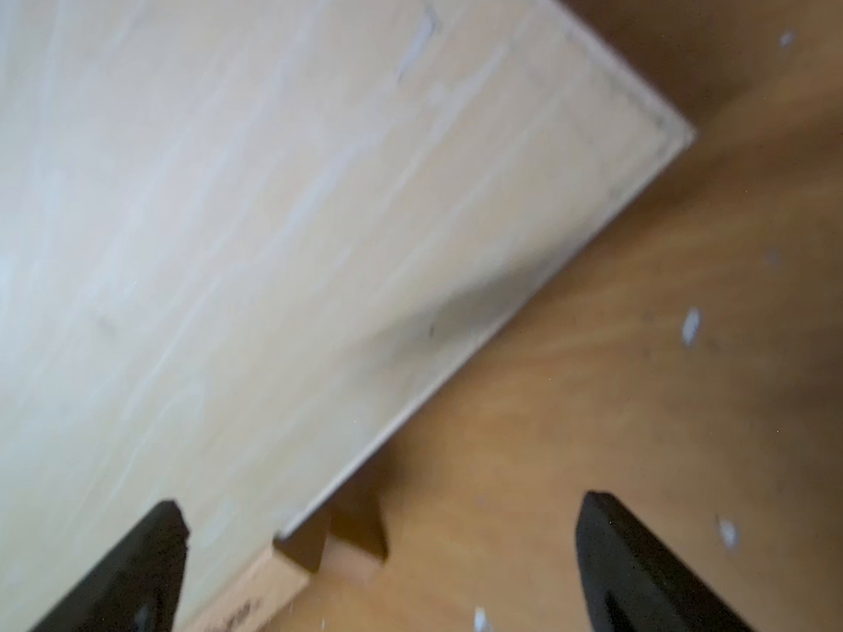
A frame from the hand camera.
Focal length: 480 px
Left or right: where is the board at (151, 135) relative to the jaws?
left
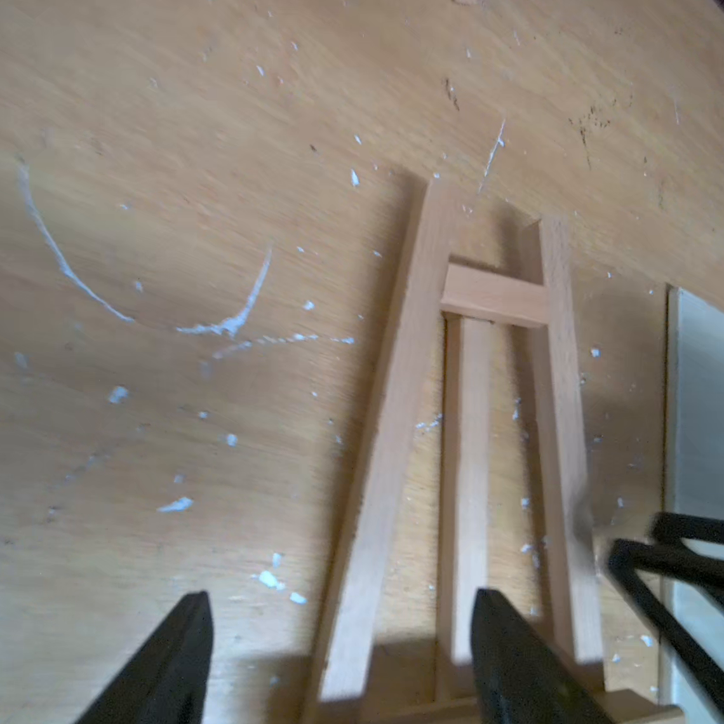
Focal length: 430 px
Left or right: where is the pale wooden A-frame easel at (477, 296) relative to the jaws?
right
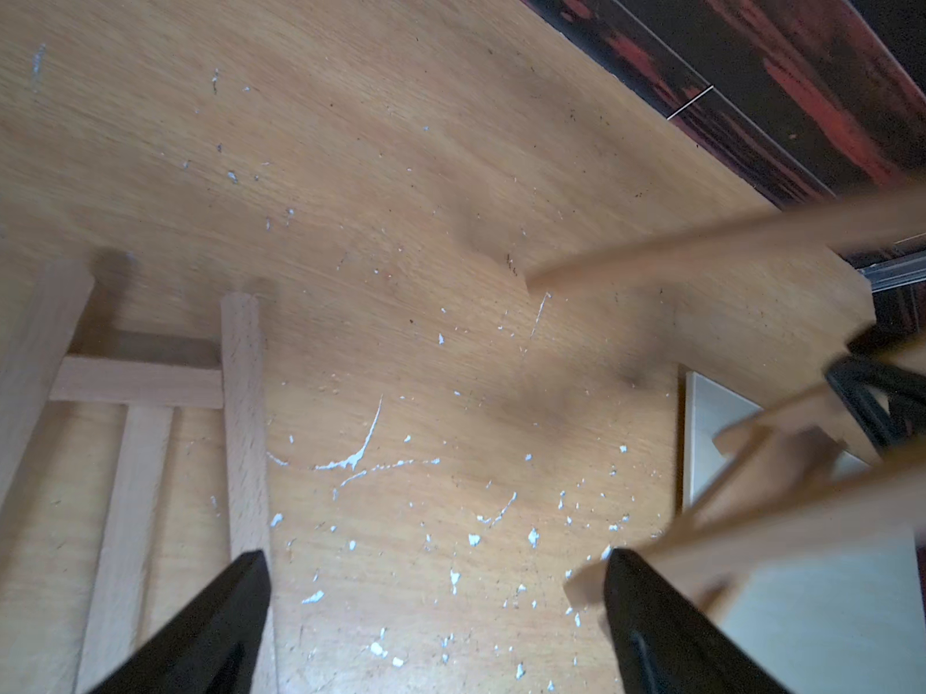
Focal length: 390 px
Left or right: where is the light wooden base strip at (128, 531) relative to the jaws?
left
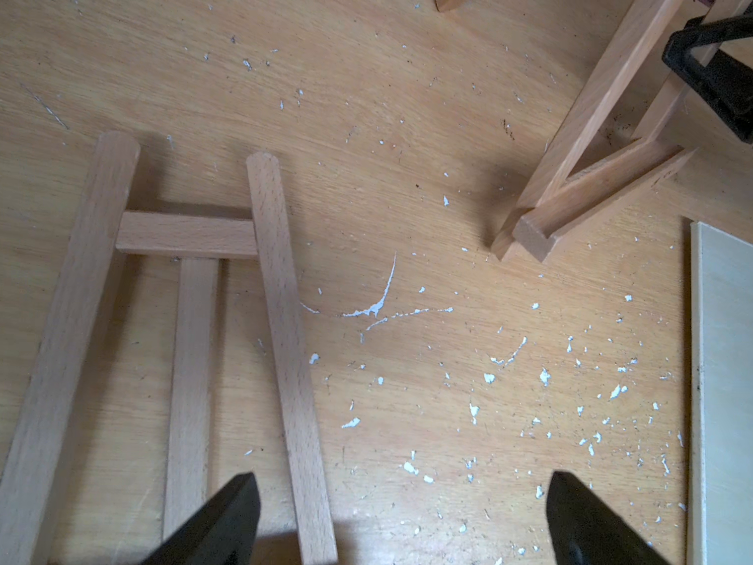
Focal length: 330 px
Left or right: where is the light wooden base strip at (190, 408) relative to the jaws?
left
